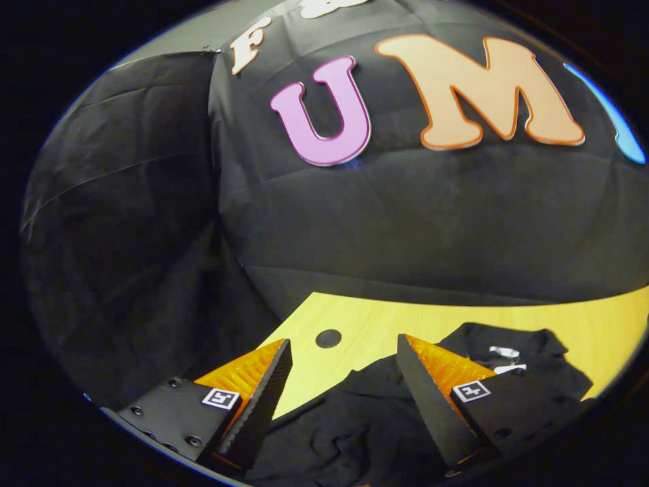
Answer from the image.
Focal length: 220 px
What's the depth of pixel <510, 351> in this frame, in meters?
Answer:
0.199 meters
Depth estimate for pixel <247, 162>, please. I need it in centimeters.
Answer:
66.8 centimeters
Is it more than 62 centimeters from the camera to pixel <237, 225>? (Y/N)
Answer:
Y
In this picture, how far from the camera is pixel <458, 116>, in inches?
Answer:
11.0 inches
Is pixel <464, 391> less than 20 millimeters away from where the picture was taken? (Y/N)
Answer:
N
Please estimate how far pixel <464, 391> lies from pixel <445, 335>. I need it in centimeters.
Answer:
30.3 centimeters
